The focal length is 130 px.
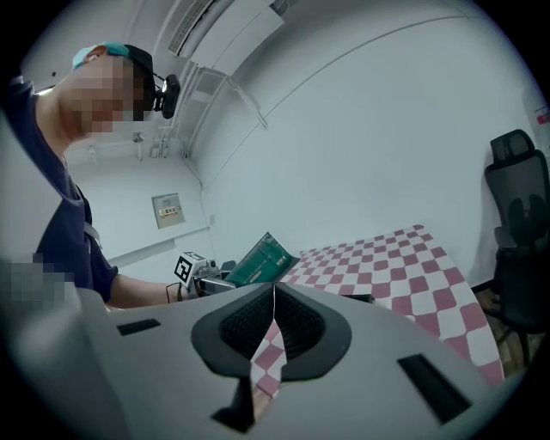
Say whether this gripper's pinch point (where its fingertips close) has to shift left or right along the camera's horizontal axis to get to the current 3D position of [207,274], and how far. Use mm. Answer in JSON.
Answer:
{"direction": "left", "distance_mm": 156}

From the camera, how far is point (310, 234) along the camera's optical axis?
3.689ft

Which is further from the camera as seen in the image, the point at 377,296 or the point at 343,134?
the point at 343,134

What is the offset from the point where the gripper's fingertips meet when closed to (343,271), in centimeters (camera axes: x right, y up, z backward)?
(36.3, -22.4, -50.1)

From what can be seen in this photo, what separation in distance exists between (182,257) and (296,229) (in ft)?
3.370

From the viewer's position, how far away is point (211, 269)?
306 mm

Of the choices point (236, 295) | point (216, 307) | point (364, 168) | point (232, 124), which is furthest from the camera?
point (232, 124)

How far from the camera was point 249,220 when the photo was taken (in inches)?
62.92

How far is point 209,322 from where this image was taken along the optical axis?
0.181ft

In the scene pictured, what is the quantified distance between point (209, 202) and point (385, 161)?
2.467 meters

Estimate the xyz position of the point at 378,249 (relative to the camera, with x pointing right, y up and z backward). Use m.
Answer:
(0.592, -0.180, -0.621)

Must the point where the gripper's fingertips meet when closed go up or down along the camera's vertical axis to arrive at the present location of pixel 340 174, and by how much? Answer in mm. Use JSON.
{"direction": "up", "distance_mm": 375}

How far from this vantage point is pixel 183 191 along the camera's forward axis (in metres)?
2.089

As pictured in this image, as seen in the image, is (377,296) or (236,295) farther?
(377,296)

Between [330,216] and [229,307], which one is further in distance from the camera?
[330,216]

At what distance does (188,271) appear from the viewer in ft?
0.825

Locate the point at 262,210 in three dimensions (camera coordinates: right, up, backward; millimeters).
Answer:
(-142, 82, -1421)

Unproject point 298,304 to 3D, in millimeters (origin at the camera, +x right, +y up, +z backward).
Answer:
(16, -61, -81)

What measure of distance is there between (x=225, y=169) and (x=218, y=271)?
5.525ft

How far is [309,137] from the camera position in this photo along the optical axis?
0.917 metres

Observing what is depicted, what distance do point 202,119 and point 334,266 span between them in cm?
257.9

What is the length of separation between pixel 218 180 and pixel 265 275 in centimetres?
195.1

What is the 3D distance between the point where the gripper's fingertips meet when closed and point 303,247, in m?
1.155

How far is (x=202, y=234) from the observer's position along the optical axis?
7.179ft

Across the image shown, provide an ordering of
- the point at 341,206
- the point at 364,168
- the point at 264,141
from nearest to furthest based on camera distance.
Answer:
the point at 364,168 → the point at 341,206 → the point at 264,141

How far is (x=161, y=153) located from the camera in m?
1.818

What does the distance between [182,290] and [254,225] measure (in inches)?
51.21
